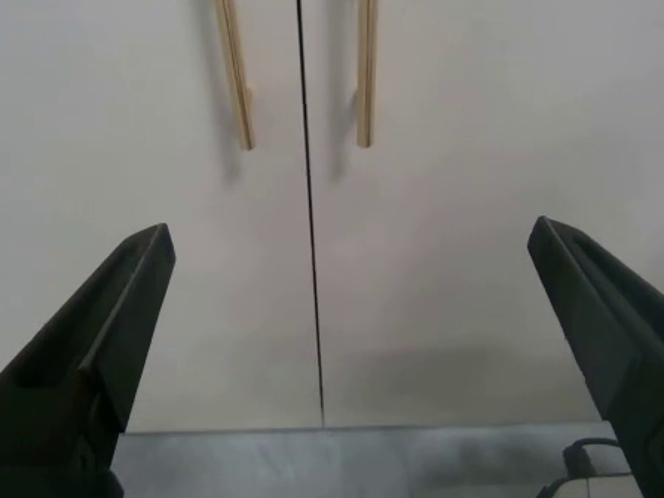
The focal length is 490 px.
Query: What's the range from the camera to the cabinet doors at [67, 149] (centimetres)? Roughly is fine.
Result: roughly 33 centimetres
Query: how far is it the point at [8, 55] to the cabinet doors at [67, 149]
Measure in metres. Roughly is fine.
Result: roughly 0.07 metres
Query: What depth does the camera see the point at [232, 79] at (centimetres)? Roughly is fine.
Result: roughly 29 centimetres
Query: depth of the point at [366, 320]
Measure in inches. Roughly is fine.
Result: roughly 19 inches
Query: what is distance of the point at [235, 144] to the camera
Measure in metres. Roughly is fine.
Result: roughly 0.34 metres
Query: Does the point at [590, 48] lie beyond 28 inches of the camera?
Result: no
